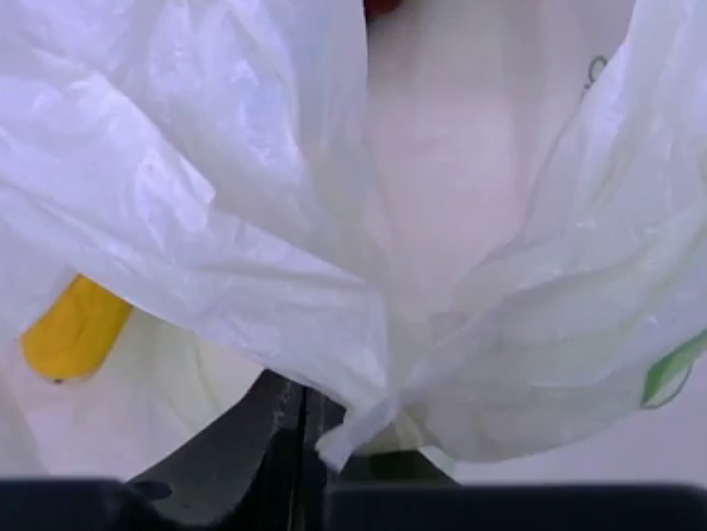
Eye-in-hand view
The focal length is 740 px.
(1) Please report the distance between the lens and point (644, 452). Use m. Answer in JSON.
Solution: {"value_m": 0.251}
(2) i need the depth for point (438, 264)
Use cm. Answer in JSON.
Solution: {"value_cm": 29.3}
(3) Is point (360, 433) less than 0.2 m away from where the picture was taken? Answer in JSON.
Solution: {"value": true}
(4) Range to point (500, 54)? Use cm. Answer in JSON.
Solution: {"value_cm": 29.0}
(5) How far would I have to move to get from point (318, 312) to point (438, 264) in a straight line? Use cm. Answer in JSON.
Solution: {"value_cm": 17.6}
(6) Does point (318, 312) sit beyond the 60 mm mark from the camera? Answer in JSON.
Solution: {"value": true}
